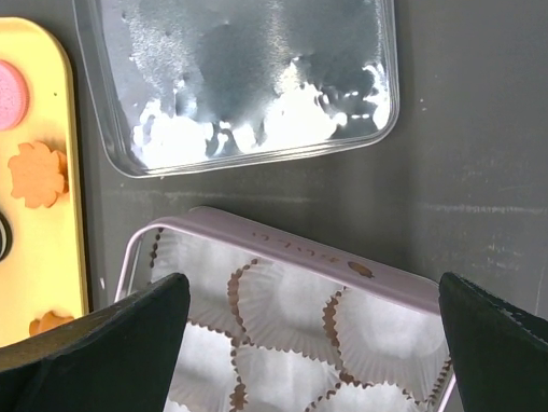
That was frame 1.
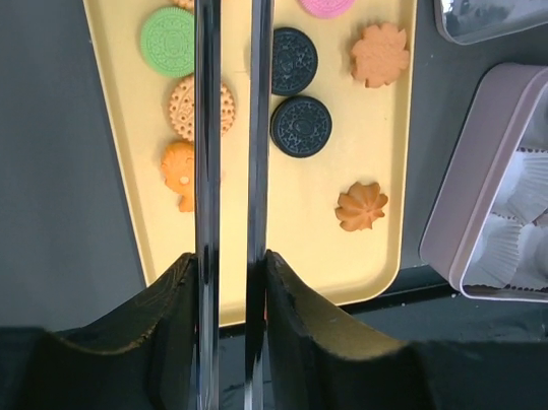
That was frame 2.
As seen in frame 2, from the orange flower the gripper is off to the left.
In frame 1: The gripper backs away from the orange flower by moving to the right.
